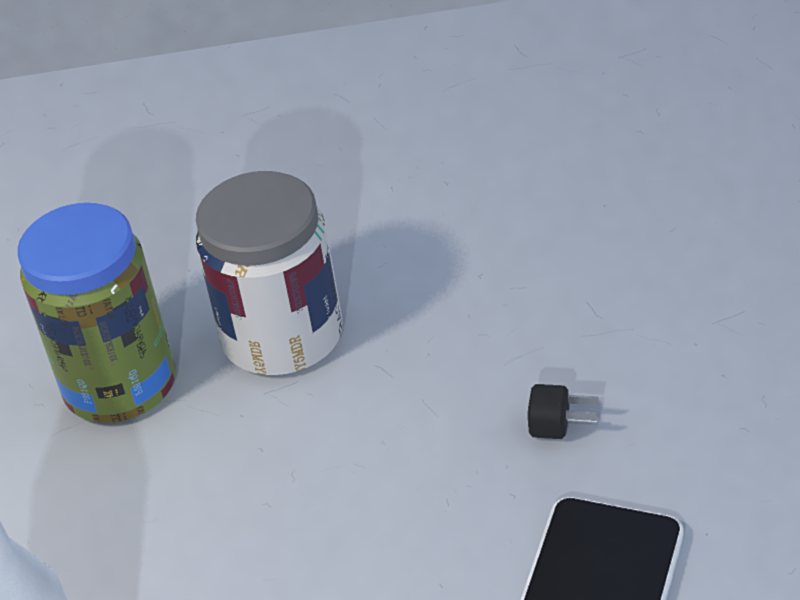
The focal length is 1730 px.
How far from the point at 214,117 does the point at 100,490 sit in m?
0.364

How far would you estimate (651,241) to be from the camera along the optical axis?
116.9cm

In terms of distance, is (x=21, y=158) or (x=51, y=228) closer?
(x=51, y=228)

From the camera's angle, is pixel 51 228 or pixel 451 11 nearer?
pixel 51 228

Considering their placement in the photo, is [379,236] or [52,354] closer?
[52,354]

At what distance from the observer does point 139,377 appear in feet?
3.530

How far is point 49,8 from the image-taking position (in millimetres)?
3099

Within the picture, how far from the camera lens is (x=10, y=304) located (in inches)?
46.86

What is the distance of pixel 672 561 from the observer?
97.0 cm

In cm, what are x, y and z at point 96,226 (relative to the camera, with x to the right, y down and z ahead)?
(-18.2, -4.4, 104.0)

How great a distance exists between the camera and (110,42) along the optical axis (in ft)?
9.855

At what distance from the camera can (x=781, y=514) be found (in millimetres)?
995

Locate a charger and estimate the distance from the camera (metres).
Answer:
(556,411), 1.034 metres

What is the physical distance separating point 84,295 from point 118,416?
0.103 metres

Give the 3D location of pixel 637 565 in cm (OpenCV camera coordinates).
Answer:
(13.3, 14.9, 97.0)

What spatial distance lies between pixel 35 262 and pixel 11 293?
185 millimetres

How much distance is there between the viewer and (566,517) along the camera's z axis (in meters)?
0.999

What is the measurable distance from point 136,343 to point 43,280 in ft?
0.248
